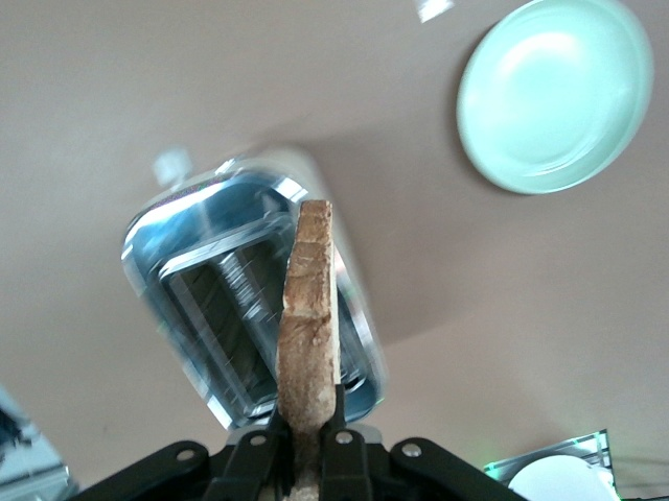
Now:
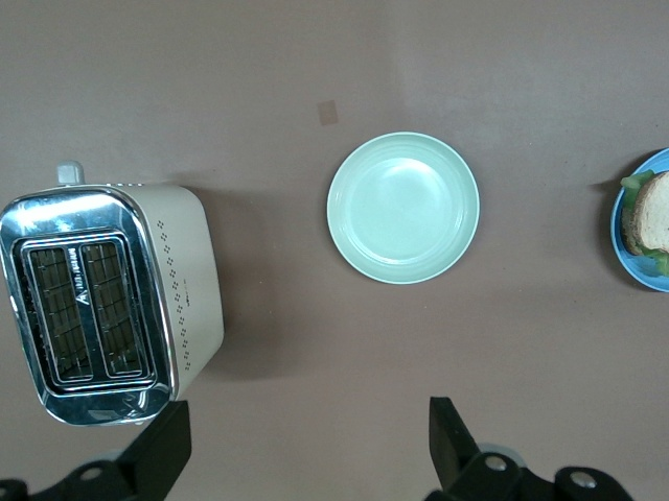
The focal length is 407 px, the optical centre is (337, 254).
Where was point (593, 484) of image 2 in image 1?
on the gripper
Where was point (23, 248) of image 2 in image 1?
[163, 276]
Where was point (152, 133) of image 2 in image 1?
[220, 90]
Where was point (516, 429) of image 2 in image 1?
out of view
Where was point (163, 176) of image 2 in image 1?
[249, 141]
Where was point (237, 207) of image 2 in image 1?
[346, 152]
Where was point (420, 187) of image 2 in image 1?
[563, 65]
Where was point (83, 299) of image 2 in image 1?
[254, 312]
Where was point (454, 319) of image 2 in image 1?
[615, 213]
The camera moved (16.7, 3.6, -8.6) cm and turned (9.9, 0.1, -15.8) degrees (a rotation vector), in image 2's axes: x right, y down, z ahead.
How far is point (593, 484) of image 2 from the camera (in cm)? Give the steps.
Match in image 1: it moves with the camera, so can't triangulate
Depth ≈ 9.2 cm
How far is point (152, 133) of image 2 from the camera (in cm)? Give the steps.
Match in image 1: (220, 90)
Lens distortion: small
Without the rotation = (220, 90) rotated by (-9.9, -0.1, 15.8) degrees = (263, 143)
Parallax in x = 263 - 152 = 111 px
Pixels from centre = 263 - 337 = -74 px
Depth = (focal length · move right - pixels from centre · move ahead) / parallax = (407 · 16.7 - (-74) · (-8.6)) / 111 = (6796.9 - 636.4) / 111 = 6160.5 / 111 = 55.5 cm
